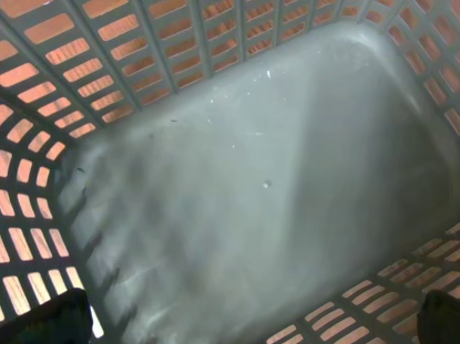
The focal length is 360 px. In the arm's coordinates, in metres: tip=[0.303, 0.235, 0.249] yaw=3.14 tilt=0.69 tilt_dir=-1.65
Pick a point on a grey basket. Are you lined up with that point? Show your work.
Grey basket: pixel (37, 63)
Where the gripper would land if lowered straight down: (235, 280)
Offset right in the picture ≈ -0.122 m
Offset up in the picture ≈ 0.127 m
Picture right, in the arm's axes = (cos(yaw), sin(yaw)) = (cos(3.14), sin(3.14)) = (-1.000, 0.002)
Picture up, in the arm's axes = (-sin(yaw), cos(yaw)) = (-0.002, -1.000)
Move = offset right × picture right + offset up × picture up = -0.122 × (-1.000, 0.002) + 0.127 × (-0.002, -1.000) = (0.122, -0.127) m
Goal = tip + move = (0.303, 0.235) + (0.122, -0.127) = (0.425, 0.108) m
Length of the move = √(0.122² + (-0.127)²) = 0.176 m
Lined up (within 0.02 m)? 0.176 ≥ 0.02, so no
